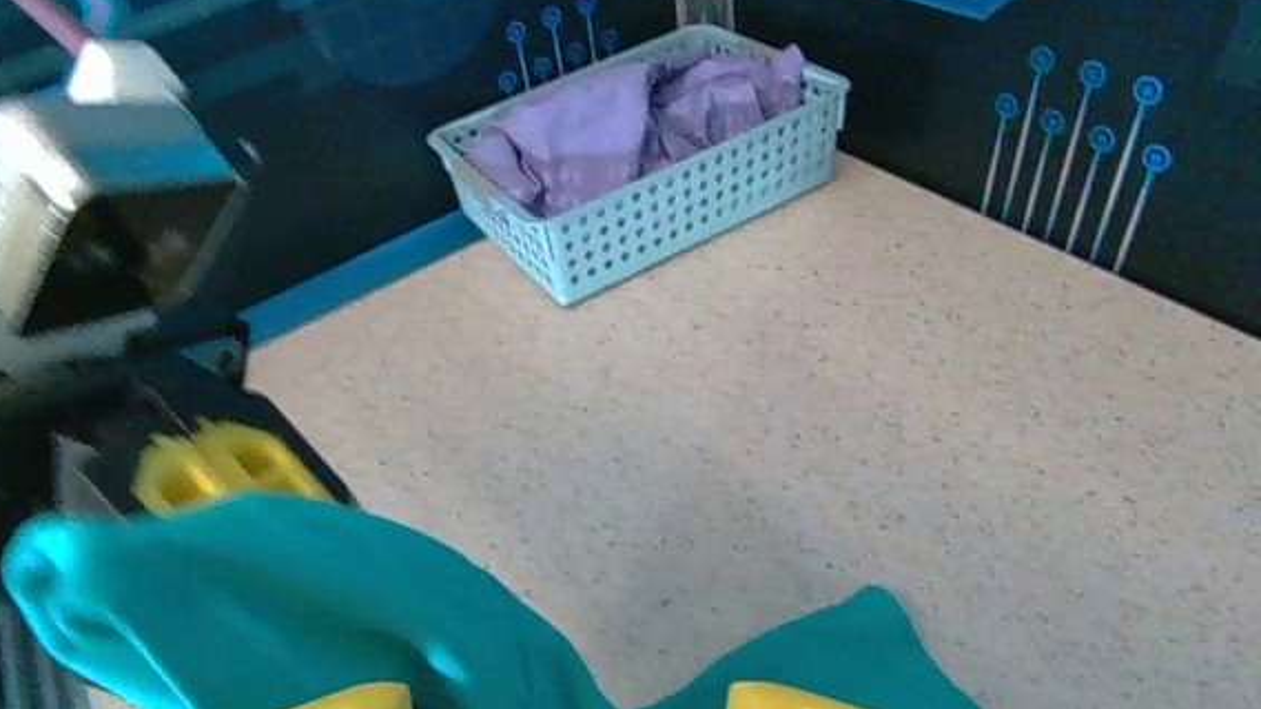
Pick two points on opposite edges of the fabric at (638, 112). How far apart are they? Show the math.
Physical size: about 25.4 cm
Edge pixels: (490, 179), (761, 58)
Size in pixels = sqrt((761 - 490)^2 + (179 - 58)^2) = 297 px
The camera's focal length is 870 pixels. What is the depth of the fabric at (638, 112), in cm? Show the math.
Depth = focal length * physical size / size in pixels = 870 * 25.4 / 297 = 74.4 cm
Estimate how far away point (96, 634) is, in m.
0.123
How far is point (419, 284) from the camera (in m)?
0.732
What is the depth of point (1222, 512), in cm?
45.4
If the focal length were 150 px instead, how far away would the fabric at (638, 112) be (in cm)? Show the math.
Depth = focal length * physical size / size in pixels = 150 * 25.4 / 297 = 12.8 cm
